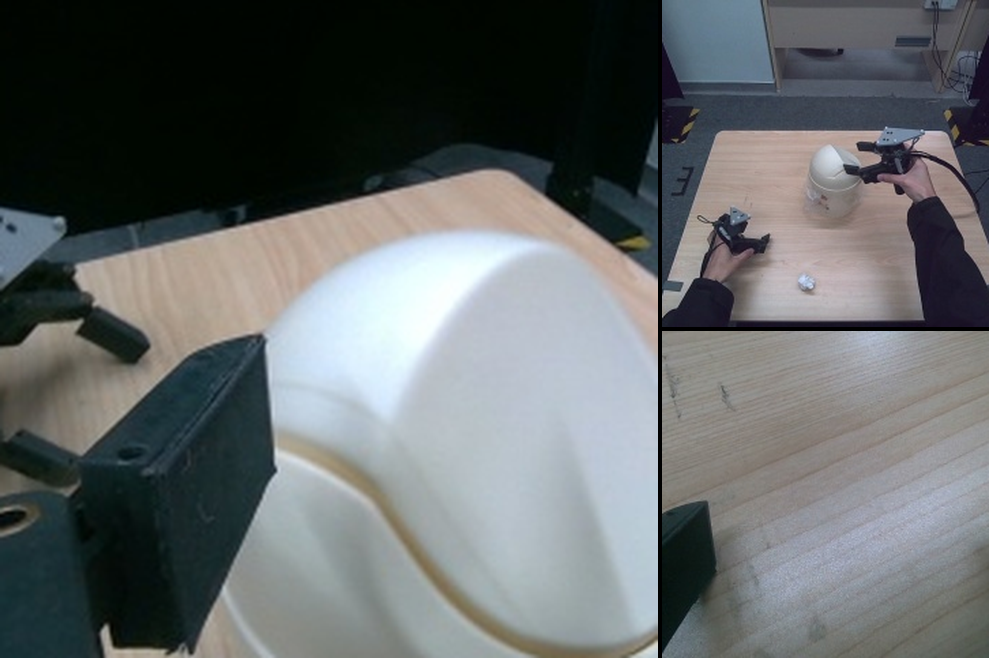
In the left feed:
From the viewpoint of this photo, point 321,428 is 11 centimeters away.
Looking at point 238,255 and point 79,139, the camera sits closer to point 238,255.
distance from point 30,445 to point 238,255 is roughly 23 centimeters
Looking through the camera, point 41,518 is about 7 centimeters away.
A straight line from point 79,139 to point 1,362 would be 85 centimeters long.
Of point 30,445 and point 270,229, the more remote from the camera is point 270,229.
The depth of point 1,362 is 45 centimeters.
